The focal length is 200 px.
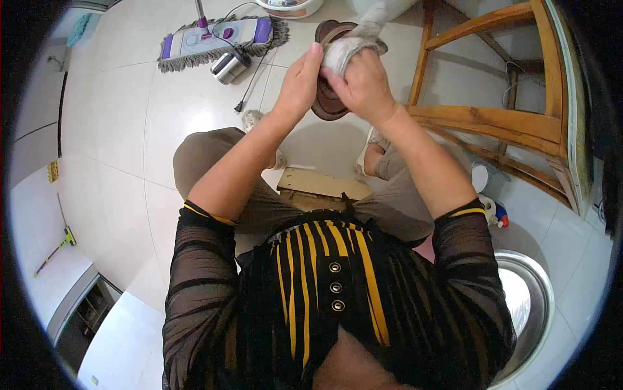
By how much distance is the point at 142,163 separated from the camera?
693 millimetres

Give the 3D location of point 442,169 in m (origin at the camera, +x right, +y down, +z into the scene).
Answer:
(0.186, -0.031, 0.249)

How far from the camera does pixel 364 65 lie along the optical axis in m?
0.21

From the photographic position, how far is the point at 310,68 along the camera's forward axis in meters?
0.22

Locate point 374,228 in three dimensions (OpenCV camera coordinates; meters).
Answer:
(0.126, 0.081, 0.411)

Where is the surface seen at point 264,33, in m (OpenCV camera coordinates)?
(-0.182, -0.562, 0.531)

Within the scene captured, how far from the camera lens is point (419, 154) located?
258 mm

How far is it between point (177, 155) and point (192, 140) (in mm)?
40

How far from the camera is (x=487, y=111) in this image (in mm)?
268

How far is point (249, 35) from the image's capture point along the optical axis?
1.718ft

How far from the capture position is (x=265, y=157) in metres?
0.26

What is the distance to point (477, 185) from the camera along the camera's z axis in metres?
0.69

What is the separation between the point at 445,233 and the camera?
25.4 centimetres
